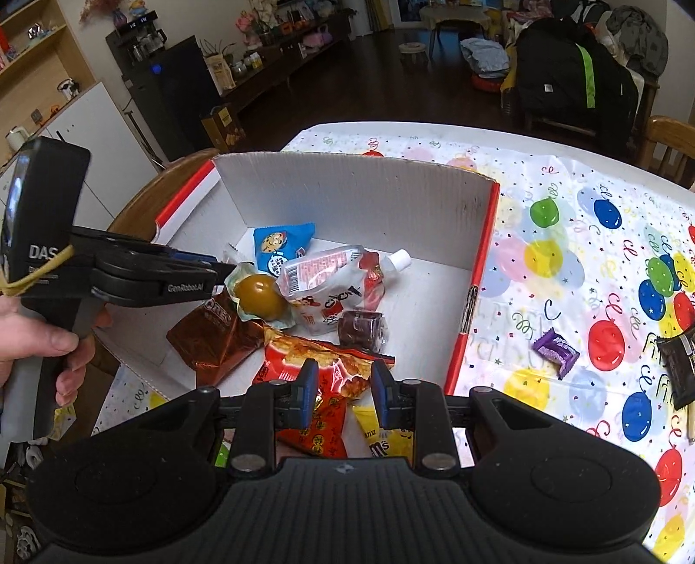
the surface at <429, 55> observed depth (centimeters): 240
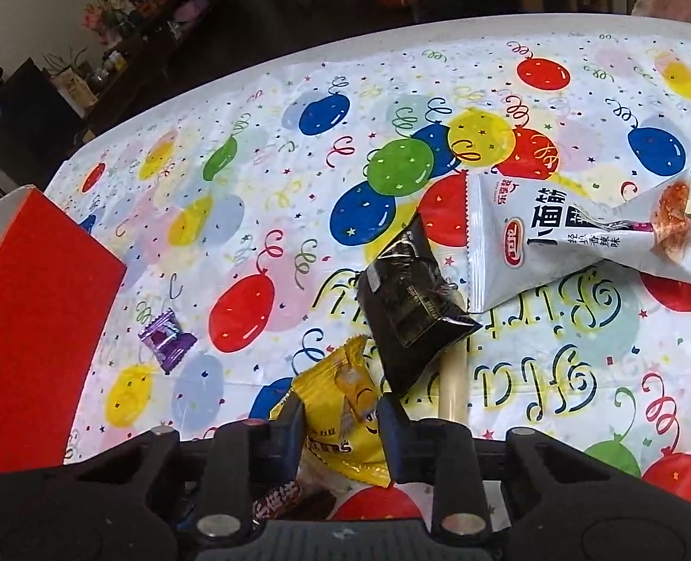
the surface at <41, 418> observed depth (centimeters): 22
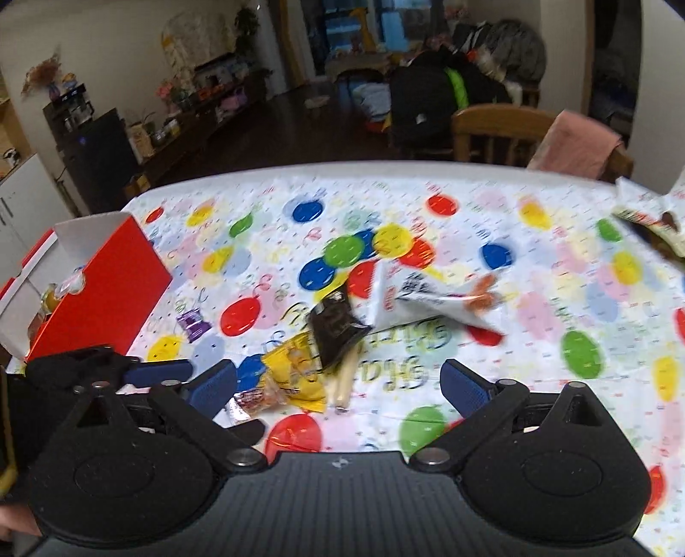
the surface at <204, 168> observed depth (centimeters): 248
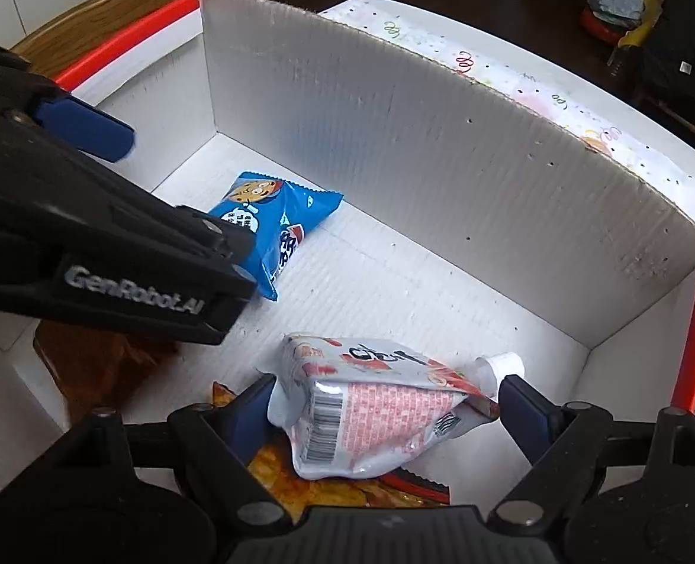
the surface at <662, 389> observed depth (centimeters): 12
